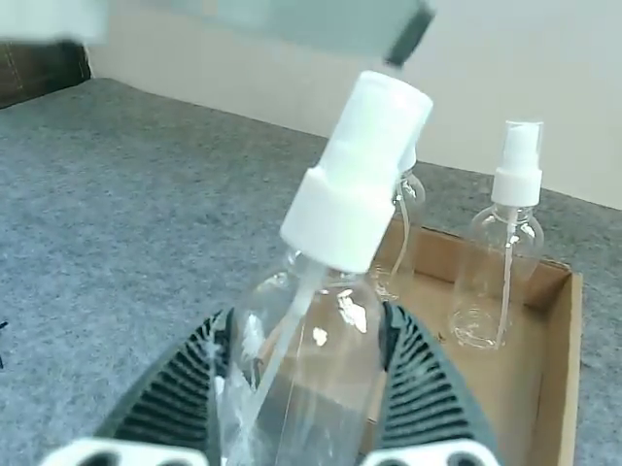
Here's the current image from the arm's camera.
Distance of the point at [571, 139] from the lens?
It's roughly 40 centimetres from the lens.
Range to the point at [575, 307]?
26 centimetres from the camera.
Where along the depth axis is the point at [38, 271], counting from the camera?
The depth is 34 centimetres.
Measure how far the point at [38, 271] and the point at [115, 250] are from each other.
Just about 6 centimetres.
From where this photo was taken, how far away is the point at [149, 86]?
65 centimetres or so.
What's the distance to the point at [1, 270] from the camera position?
The point at [1, 270] sits about 34 centimetres away.
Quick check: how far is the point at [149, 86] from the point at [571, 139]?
~56 centimetres
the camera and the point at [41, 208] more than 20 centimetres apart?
Yep
